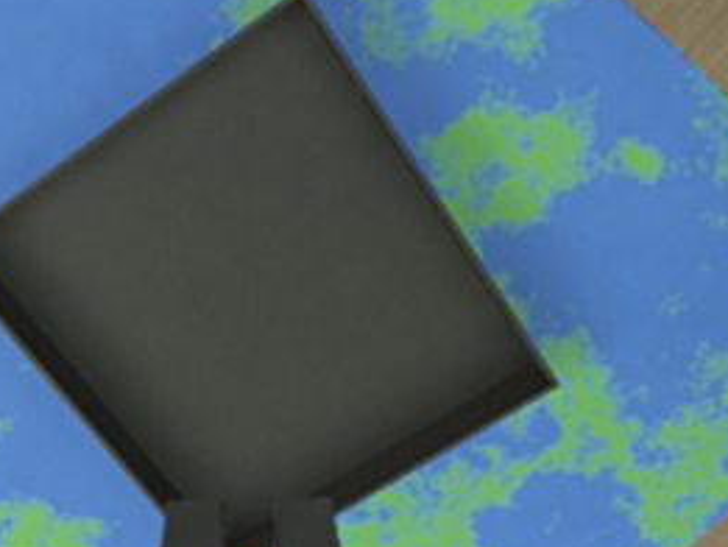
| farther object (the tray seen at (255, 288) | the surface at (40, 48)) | The tray seen at (255, 288). |
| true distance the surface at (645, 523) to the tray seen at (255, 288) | 22.0cm. |
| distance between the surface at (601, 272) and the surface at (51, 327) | 23.7cm. |
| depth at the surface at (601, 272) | 32.4cm. |
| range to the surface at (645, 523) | 37.2cm. |
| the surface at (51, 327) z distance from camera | 28.8cm. |
